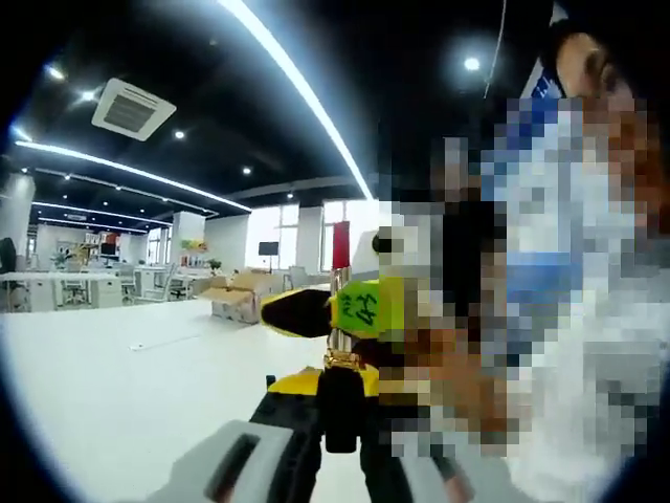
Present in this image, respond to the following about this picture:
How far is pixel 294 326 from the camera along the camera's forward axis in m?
0.13

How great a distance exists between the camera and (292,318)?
0.433 feet

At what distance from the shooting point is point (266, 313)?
0.13 metres

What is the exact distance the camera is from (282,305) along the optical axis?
0.13 metres

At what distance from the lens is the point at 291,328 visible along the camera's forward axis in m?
0.13
